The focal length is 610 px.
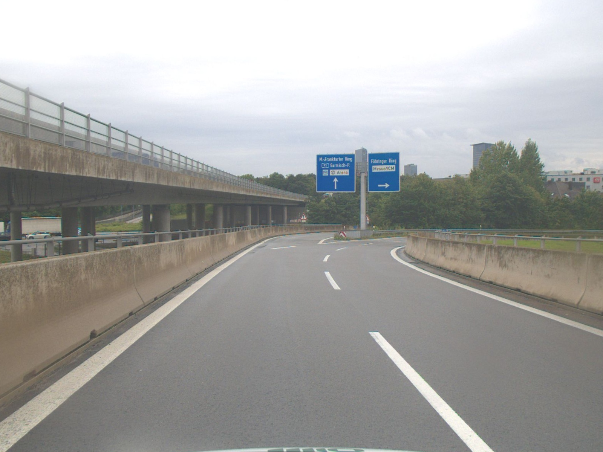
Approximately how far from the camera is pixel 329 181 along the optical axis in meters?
72.4

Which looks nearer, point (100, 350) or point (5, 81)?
point (100, 350)

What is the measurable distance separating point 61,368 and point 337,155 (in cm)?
6662

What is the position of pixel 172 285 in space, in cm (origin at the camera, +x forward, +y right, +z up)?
(1334, -285, -125)

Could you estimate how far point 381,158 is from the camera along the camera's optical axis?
231 ft

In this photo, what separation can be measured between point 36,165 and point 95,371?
8.99 meters

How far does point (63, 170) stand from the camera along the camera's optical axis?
51.7 ft

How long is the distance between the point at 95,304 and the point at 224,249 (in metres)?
18.6

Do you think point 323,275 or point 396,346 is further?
point 323,275

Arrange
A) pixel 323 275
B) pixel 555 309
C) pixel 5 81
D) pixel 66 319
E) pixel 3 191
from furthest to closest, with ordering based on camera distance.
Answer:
1. pixel 3 191
2. pixel 323 275
3. pixel 5 81
4. pixel 555 309
5. pixel 66 319

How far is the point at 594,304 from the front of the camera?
11.2m

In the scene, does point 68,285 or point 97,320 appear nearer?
point 68,285

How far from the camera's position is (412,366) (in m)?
6.65

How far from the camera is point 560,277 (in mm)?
13002

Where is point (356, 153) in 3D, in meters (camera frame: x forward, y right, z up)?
(71.19, 6.43, 8.13)

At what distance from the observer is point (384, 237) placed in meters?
68.9

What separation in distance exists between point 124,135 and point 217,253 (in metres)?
5.59

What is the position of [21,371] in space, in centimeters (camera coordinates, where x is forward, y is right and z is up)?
(536, -250, -124)

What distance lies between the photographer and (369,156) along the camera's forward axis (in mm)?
70796

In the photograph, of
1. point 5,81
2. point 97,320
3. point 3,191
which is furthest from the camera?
point 3,191

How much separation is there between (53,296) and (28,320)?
0.71 meters

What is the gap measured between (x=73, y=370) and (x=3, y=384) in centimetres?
136

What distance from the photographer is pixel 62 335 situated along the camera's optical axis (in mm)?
6520
